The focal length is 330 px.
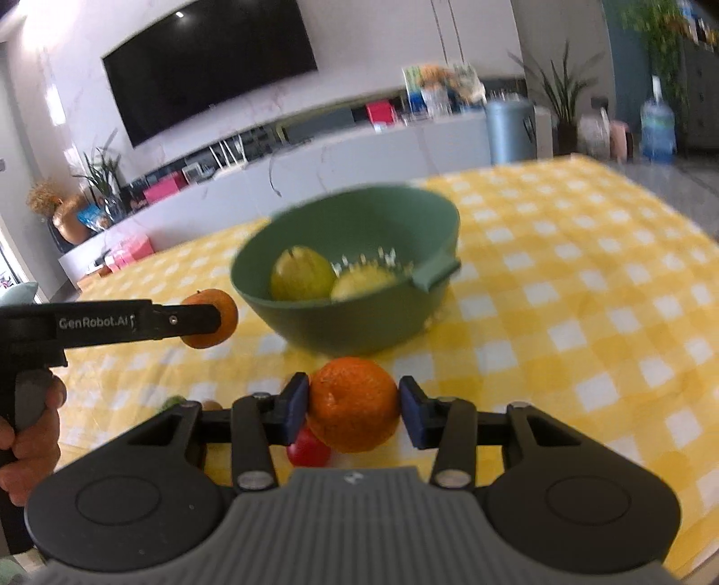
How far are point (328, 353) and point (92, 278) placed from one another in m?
2.255

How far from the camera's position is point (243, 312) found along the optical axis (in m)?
0.362

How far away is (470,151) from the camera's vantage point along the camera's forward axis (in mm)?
1561

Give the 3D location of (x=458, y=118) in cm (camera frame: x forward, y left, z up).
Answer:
(146.8, -52.3, 93.9)

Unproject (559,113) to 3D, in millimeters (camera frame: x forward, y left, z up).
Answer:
(1452, -1185, 1100)

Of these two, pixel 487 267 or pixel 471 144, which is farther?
pixel 471 144

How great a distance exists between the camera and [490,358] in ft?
0.767

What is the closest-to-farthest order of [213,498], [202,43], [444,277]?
[213,498] → [444,277] → [202,43]

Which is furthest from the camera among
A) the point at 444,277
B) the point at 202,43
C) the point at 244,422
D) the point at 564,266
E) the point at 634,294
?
the point at 202,43

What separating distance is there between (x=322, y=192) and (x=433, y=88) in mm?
828

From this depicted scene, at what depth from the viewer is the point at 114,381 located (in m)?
0.321

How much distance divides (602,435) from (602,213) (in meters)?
0.322

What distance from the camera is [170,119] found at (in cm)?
152.5

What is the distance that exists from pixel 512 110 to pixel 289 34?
3.807ft

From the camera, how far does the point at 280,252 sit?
0.333 metres

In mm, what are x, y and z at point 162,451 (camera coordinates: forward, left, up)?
(61, 43, -33)

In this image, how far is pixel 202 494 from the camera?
0.049 metres

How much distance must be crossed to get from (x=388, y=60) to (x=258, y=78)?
70.4cm

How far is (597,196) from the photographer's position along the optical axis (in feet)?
1.242

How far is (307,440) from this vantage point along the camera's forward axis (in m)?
0.193

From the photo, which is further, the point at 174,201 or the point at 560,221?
the point at 174,201

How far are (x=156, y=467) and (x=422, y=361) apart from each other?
0.710 ft

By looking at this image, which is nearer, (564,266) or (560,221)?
(564,266)
